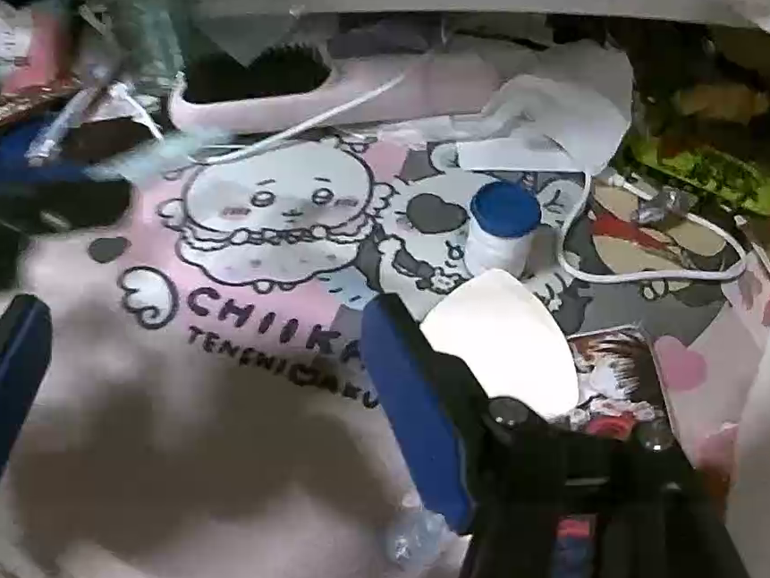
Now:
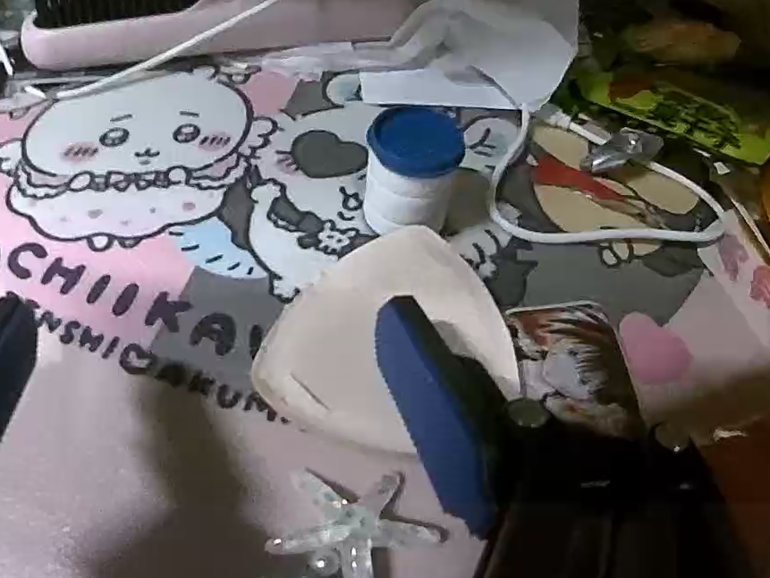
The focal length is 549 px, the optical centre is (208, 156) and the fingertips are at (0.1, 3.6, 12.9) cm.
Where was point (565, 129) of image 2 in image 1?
[620, 187]
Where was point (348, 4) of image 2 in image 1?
[446, 85]
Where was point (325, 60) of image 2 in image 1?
[428, 132]
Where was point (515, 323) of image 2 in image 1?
[573, 345]
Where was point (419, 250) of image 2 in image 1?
[501, 289]
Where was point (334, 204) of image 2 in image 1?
[442, 254]
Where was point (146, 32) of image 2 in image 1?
[283, 108]
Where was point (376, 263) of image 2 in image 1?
[470, 299]
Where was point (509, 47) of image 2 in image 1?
[575, 120]
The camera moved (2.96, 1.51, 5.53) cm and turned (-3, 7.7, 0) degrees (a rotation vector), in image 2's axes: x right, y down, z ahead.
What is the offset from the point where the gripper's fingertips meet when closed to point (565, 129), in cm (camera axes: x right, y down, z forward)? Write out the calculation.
In image 1: (620, 187)
Lens distortion: too large to triangulate
Depth ≈ 19.9 cm
Right of the camera ≈ 15.3 cm
Down from the camera ≈ -1.2 cm
Offset = (right, down, depth) − fingertips = (15.3, -1.2, 19.9) − (0.1, 3.6, 12.9) = (15.2, -4.8, 7.0) cm
Between the fingers? no
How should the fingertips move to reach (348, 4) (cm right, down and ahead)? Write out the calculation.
In image 1: (446, 85)
Lens distortion: noticeable, but triangulation still works here
With the camera's turn undone = (446, 85) rotated by (3, -7.7, 0) degrees = (364, 60)
Parallax in y = 60 − 4 = 56 px
Pixels from centre = 60 − 156 = -96 px
Depth = (focal length × move down − pixels from centre × move ahead) ÷ parallax = (549 × 1.51 − (-96) × 5.53) ÷ 56 = (828.99 − (-530.88)) ÷ 56 = 1359.87 ÷ 56 = 24.3 cm
Right of the camera ≈ 6.5 cm
Down from the camera ≈ -7.1 cm
Offset = (right, down, depth) − fingertips = (6.5, -7.1, 24.3) − (0.1, 3.6, 12.9) = (6.4, -10.7, 11.4) cm
Between the fingers? no
